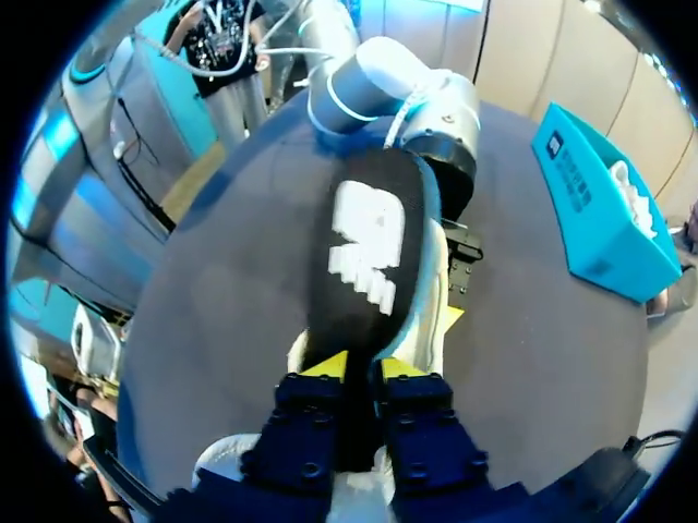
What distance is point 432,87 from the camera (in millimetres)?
214

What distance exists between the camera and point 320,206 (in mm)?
299

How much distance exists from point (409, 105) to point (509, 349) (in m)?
0.304

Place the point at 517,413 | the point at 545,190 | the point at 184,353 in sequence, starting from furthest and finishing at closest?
the point at 545,190, the point at 184,353, the point at 517,413

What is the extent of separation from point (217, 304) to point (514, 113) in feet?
2.863

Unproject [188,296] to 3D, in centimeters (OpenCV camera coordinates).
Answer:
(-23.9, 3.9, 24.2)

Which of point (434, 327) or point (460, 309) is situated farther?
point (460, 309)

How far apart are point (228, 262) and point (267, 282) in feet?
0.236

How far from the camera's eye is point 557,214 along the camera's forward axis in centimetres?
28.8

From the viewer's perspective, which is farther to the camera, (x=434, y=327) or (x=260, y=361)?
(x=260, y=361)

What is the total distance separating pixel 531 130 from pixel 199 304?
0.846 meters

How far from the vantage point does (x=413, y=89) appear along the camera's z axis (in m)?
0.209

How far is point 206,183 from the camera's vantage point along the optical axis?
1.122 feet

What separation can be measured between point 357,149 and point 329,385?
36.9cm

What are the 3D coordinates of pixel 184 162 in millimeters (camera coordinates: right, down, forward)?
(-1771, -1036, 1564)

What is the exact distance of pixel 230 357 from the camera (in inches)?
8.29

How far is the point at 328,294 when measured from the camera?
13.4 centimetres

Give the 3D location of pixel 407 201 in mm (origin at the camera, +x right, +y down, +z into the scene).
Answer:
(24, -37, 123)

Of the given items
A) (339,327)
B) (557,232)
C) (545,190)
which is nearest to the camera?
(339,327)

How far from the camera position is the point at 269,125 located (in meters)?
0.423

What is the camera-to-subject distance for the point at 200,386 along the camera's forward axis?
193 millimetres

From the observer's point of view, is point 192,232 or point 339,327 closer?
point 339,327

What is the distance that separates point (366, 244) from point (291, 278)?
15.1cm
